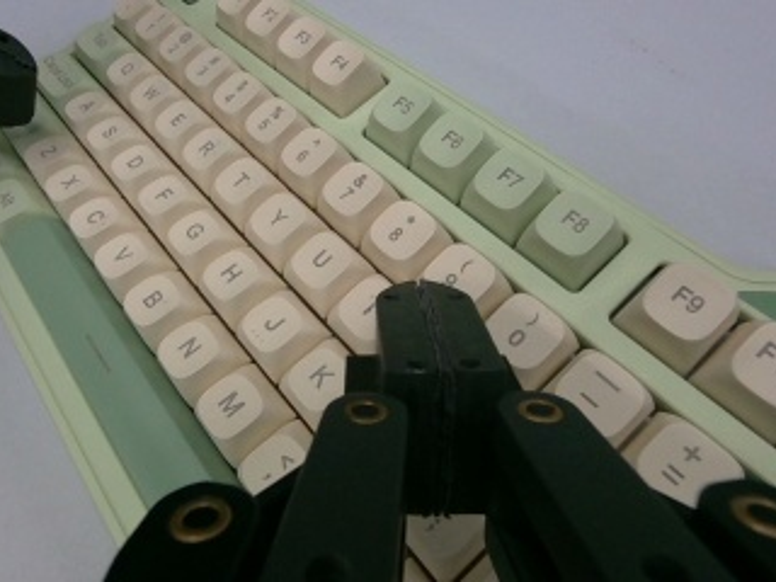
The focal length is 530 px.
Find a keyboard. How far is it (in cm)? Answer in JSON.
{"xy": [246, 175], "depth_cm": 15.0}
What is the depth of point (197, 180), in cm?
15.7
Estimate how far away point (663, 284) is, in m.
0.11
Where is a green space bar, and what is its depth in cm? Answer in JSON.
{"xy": [168, 454], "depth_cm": 11.6}
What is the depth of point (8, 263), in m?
0.16
